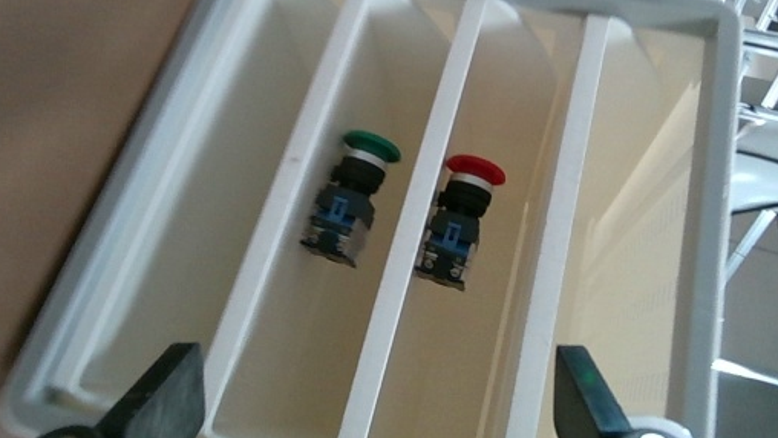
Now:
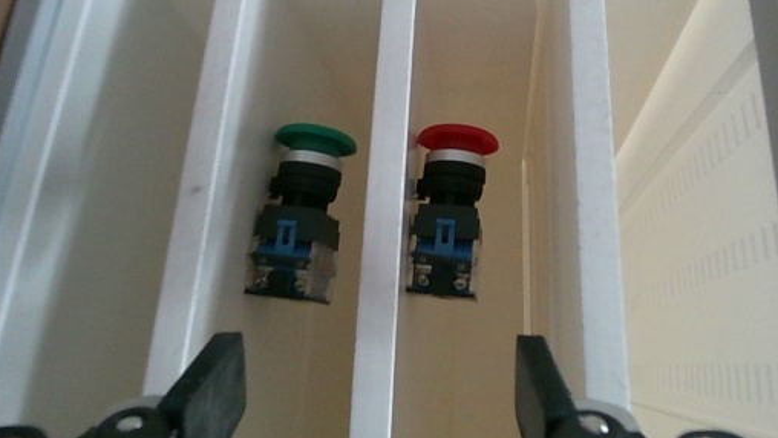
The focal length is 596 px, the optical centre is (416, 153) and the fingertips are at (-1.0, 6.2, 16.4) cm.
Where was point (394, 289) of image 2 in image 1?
[409, 267]
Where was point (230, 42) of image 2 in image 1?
[336, 65]
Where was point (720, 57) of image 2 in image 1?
[677, 153]
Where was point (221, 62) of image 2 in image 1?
[327, 77]
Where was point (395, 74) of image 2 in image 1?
[444, 113]
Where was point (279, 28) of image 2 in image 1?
[365, 60]
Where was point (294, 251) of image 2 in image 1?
[342, 221]
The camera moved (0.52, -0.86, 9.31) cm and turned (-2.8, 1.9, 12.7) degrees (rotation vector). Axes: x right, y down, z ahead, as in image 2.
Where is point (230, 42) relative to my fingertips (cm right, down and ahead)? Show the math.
Same point in image 1: (336, 65)
Lens distortion: small
Without the rotation = (336, 65) rotated by (2.8, -1.9, -12.7) degrees = (294, 57)
Shift in x = 294 - 230 = 64 px
Pixels from centre = 294 - 416 = -122 px
Depth = (focal length × move right - pixels from centre × move ahead) / shift = (596 × 0.52 - (-122) × 9.31) / 64 = (309.92 - (-1135.82)) / 64 = 1445.74 / 64 = 22.6 cm
Right of the camera = (x - centre x) × depth / focal length = (230 - 416) × 22.6 / 596 = -7.1 cm
Down from the camera = (y - centre y) × depth / focal length = (42 - 153) × 22.6 / 596 = -4.2 cm
Offset = (right, down, depth) - fingertips = (-7.1, -4.2, 22.6) - (-1.0, 6.2, 16.4) = (-6.1, -10.4, 6.2) cm
If I closed now, would that point be between the fingertips? no
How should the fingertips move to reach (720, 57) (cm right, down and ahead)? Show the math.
Same point in image 1: (677, 153)
Lens distortion: small
Without the rotation = (677, 153) rotated by (2.8, -1.9, -12.7) degrees = (645, 70)
Shift in x = 645 - 720 = -75 px
Pixels from centre = 645 - 416 = 229 px
Depth = (focal length × move right - pixels from centre × move ahead) / shift = (596 × 0.52 - 229 × 9.31) / (-75) = (309.92 - 2131.99) / (-75) = -1822.07 / (-75) = 24.3 cm
Right of the camera = (x - centre x) × depth / focal length = (720 - 416) × 24.3 / 596 = 12.4 cm
Down from the camera = (y - centre y) × depth / focal length = (57 - 153) × 24.3 / 596 = -3.9 cm
Offset = (right, down, depth) - fingertips = (12.4, -3.9, 24.3) - (-1.0, 6.2, 16.4) = (13.4, -10.1, 7.9) cm
If I closed now, would that point be between the fingertips? no
